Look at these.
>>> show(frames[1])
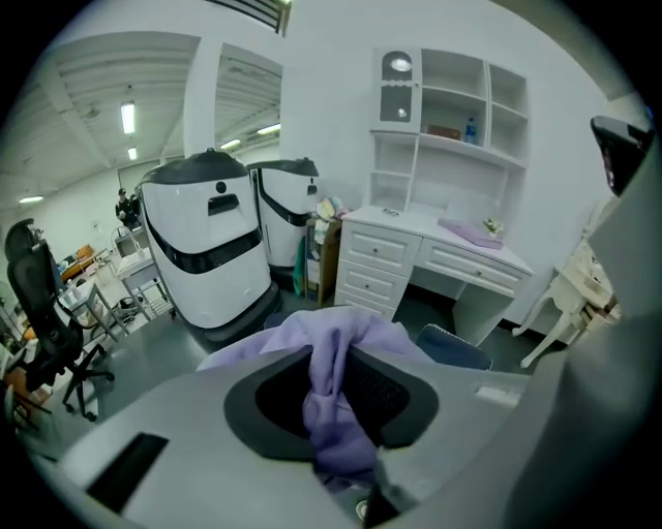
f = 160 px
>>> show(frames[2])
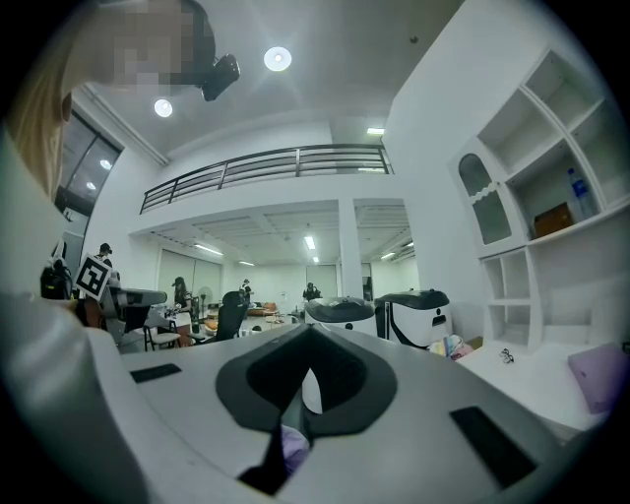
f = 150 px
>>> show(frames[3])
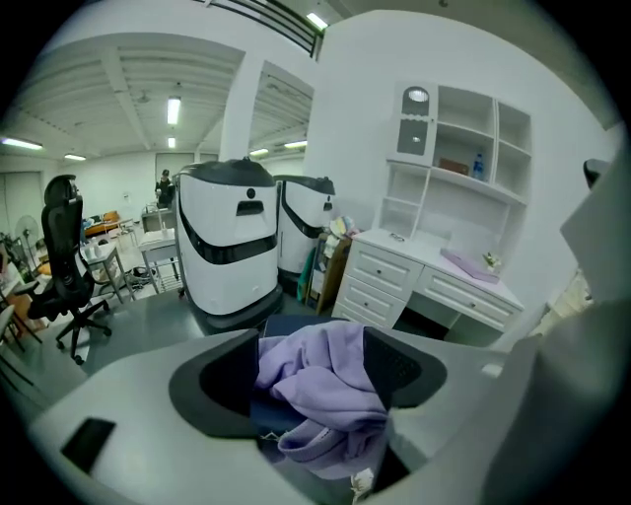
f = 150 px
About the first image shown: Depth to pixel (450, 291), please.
116.9 centimeters
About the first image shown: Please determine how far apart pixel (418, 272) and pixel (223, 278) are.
140.7 centimeters
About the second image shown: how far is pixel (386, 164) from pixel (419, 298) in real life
238.2 centimeters
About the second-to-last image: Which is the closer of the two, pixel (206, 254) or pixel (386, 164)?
Pixel (386, 164)
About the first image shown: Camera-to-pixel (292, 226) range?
114.8 centimeters
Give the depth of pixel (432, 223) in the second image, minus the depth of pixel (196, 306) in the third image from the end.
75.5 centimeters
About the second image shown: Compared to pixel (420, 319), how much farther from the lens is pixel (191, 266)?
424.8 centimeters
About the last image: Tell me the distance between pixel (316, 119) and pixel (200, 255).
196.6 centimeters
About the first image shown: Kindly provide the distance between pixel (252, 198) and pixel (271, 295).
63.0 centimeters
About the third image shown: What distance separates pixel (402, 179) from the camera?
106.6 centimeters
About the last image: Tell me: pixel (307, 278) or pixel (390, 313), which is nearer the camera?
Pixel (390, 313)
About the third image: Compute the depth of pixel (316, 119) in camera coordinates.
148.0 centimeters
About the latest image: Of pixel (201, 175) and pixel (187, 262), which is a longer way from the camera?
Pixel (187, 262)
